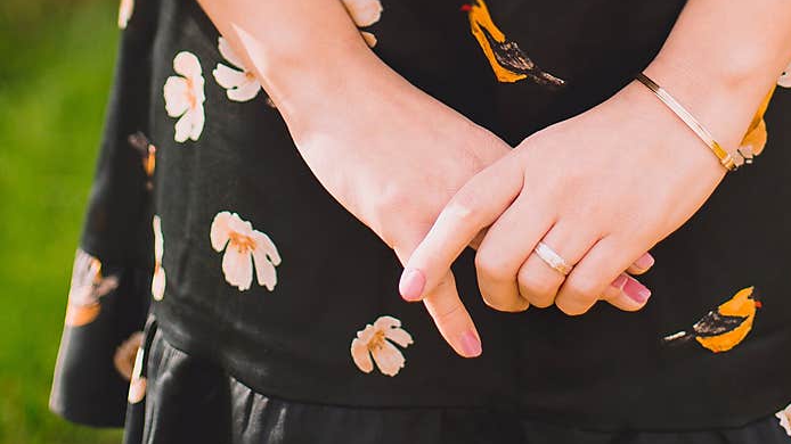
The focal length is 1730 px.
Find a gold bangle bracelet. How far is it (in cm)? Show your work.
Position in the image: (692, 123)
Endpoints: (638, 72), (738, 166)
Size in the image = sqrt((738 - 638)^2 + (166 - 72)^2) = 137 px
Physical size ≈ 6.4 cm
Distance from the camera = focal length * physical size / size in the image = 1730 * 6.4 / 137 = 80.8 cm
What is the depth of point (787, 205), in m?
0.88
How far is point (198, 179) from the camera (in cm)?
90.0
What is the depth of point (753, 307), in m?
0.88
